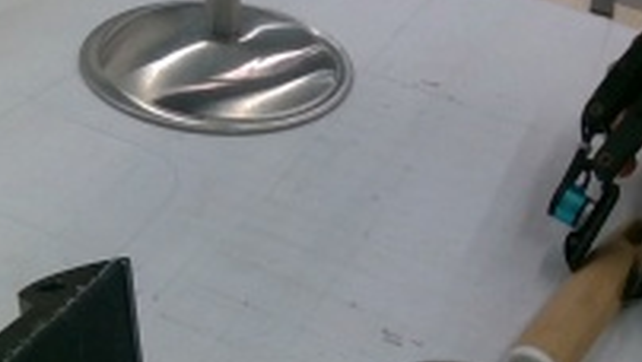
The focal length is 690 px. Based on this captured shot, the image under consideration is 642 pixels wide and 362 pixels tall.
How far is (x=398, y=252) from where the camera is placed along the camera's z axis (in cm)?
29.3

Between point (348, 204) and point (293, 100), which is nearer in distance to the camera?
point (348, 204)

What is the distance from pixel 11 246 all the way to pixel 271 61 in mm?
179

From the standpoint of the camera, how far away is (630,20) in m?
0.565

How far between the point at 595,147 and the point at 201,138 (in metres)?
0.184

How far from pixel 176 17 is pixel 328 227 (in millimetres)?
186

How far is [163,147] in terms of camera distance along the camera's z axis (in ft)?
1.104

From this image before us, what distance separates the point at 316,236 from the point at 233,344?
0.068 metres

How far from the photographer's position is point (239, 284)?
270 millimetres

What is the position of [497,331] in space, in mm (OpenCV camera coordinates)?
(70, 59, 262)

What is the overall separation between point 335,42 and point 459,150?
0.116 meters

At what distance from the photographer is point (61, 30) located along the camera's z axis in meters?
0.415

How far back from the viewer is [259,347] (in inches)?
9.68

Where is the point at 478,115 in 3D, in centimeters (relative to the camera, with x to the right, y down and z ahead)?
(9.0, -3.7, 39.2)

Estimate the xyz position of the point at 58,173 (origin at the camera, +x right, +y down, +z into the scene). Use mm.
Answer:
(-113, -3, 313)

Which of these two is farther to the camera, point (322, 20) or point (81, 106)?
point (322, 20)

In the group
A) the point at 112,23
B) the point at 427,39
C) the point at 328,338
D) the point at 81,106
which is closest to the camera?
the point at 328,338

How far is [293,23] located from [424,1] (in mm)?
123

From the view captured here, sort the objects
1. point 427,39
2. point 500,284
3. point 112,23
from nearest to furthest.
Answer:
point 500,284
point 112,23
point 427,39

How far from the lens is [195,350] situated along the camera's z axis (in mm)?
242

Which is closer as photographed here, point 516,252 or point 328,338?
point 328,338

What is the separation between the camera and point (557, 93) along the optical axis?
0.423 m

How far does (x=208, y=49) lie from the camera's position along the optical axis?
0.395m
